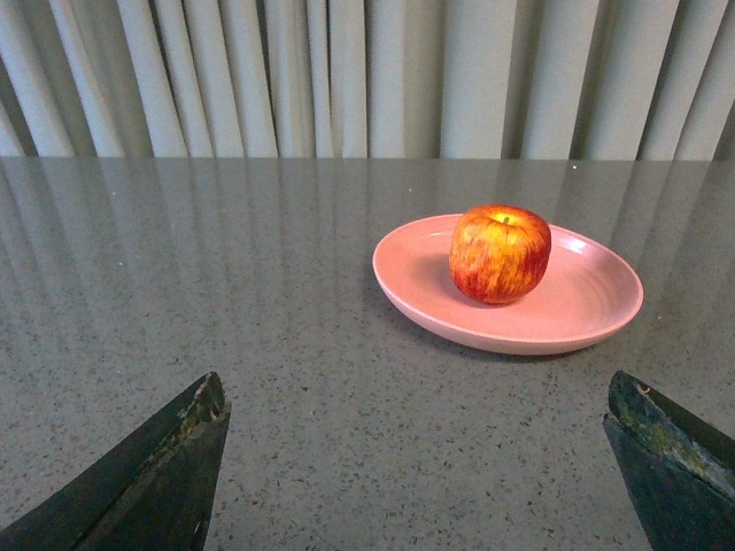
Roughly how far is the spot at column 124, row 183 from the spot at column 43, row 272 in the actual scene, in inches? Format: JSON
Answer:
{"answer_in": 10.3}
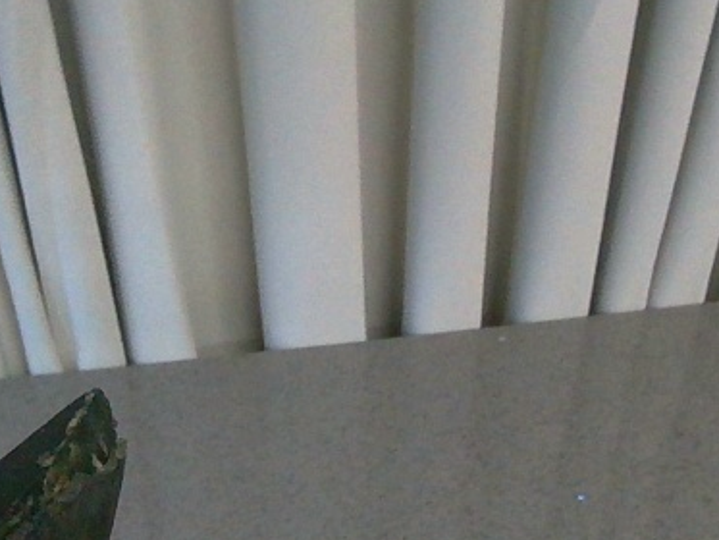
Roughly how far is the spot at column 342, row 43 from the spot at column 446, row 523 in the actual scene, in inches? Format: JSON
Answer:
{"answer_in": 13.4}
